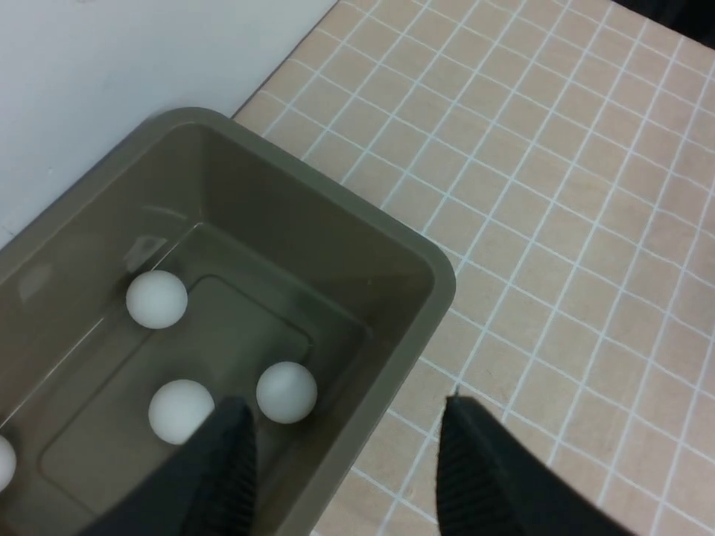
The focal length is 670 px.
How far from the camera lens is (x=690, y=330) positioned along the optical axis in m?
0.540

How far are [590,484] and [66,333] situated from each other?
36.7 centimetres

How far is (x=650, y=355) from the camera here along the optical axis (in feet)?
1.714

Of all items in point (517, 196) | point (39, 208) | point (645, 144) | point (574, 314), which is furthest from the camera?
point (645, 144)

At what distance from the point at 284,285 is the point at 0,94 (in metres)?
0.234

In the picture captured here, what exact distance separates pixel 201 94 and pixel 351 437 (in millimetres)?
291

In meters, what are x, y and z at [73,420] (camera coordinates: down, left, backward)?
(0.099, 0.183, -0.428)

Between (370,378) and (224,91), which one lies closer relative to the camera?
(370,378)

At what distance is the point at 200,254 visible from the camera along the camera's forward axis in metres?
0.501

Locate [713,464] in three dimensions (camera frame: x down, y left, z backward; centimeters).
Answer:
(14.0, -25.3, -48.7)

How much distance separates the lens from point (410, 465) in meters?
0.451

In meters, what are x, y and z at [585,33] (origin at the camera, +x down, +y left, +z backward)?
(-0.237, -0.230, -0.696)

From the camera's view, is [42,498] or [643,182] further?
[643,182]

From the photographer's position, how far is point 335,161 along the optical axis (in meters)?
0.567

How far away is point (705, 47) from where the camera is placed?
2.346 feet

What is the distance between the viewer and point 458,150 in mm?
594

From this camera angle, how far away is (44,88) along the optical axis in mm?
350

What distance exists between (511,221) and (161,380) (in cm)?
30.7

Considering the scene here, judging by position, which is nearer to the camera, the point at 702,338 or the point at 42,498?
the point at 42,498

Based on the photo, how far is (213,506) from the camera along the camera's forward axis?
8.3 centimetres

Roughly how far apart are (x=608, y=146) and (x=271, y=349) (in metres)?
0.368

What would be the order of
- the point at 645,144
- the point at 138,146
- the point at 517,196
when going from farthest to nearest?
the point at 645,144, the point at 517,196, the point at 138,146

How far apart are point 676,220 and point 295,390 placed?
0.375 m
